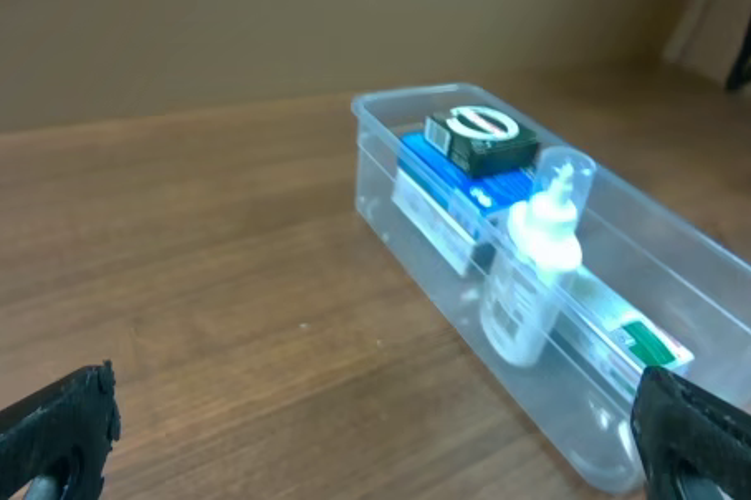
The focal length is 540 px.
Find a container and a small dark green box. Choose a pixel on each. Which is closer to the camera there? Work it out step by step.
Container: pixel (750, 328), depth ≈ 31.4 cm
Small dark green box: pixel (485, 143), depth ≈ 39.1 cm
Depths: 31.4 < 39.1
Answer: container
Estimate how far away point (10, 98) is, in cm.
49.2
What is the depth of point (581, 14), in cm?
80.3
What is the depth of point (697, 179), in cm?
59.9
